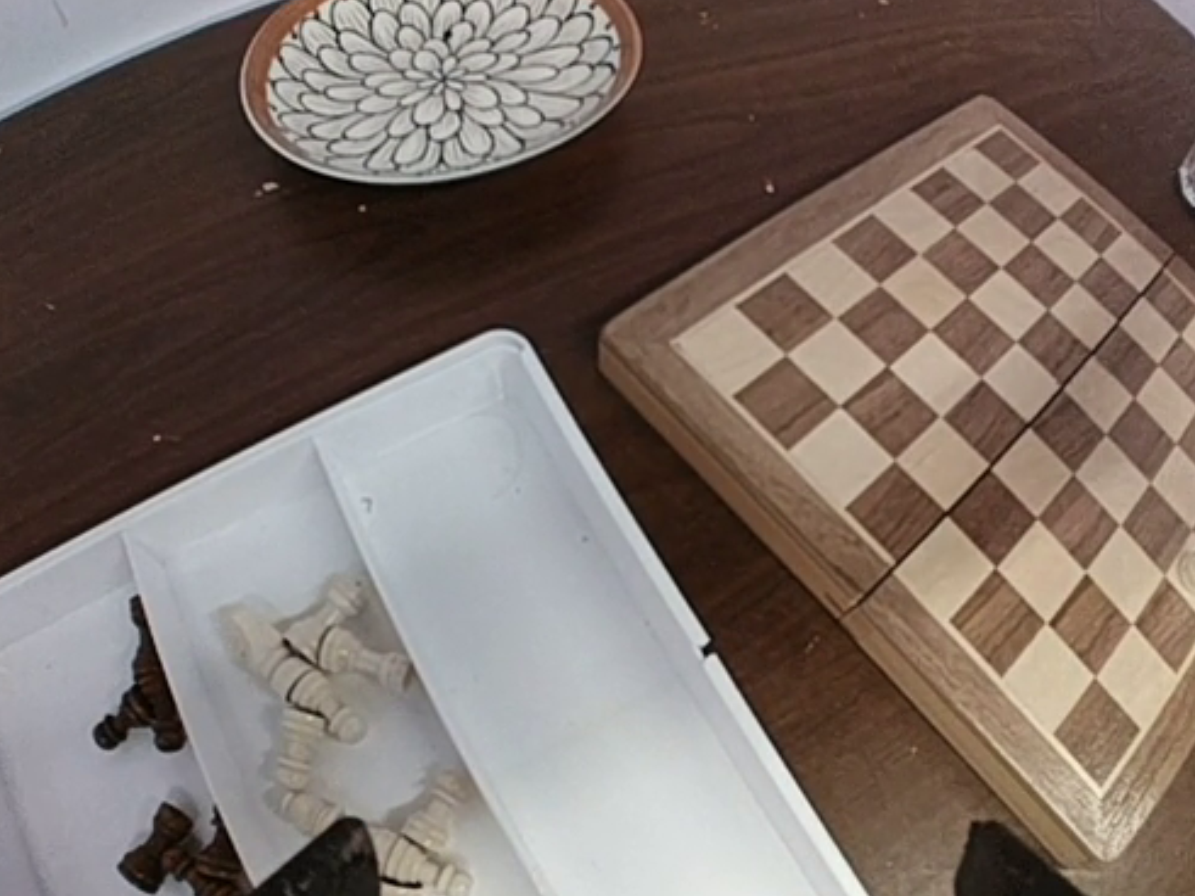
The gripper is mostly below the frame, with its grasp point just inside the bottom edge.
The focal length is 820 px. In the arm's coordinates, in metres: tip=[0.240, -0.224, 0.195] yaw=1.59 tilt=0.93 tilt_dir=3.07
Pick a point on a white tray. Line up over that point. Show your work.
White tray: at (653, 860)
Where the gripper would land: (604, 860)
Offset right in the picture ≈ 0.016 m
Offset up in the picture ≈ 0.001 m
Picture right, in the arm's axes = (cos(yaw), sin(yaw)) = (cos(1.59), sin(1.59)) = (-0.019, 1.000)
Picture up, in the arm's axes = (-sin(yaw), cos(yaw)) = (-1.000, -0.019)
Move = offset right × picture right + offset up × picture up = 0.016 × (-0.019, 1.000) + 0.001 × (-1.000, -0.019) = (-0.001, 0.016) m
Goal = tip + move = (0.240, -0.224) + (-0.001, 0.016) = (0.239, -0.208) m
Length of the move = √((-0.001)² + 0.016²) = 0.016 m
Lined up to begin with (within 0.02 m)? 0.016 < 0.02, so yes
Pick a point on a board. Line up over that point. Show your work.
Board: at (957, 385)
Where the gripper would land: (604, 860)
Offset right in the picture ≈ 0.137 m
Offset up in the picture ≈ 0.179 m
Picture right, in the arm's axes = (cos(yaw), sin(yaw)) = (cos(1.59), sin(1.59)) = (-0.019, 1.000)
Picture up, in the arm's axes = (-sin(yaw), cos(yaw)) = (-1.000, -0.019)
Move = offset right × picture right + offset up × picture up = 0.137 × (-0.019, 1.000) + 0.179 × (-1.000, -0.019) = (-0.182, 0.134) m
Goal = tip + move = (0.240, -0.224) + (-0.182, 0.134) = (0.058, -0.090) m
Length of the move = √((-0.182)² + 0.134²) = 0.226 m
Lined up to begin with (within 0.02 m)? 0.226 ≥ 0.02, so no
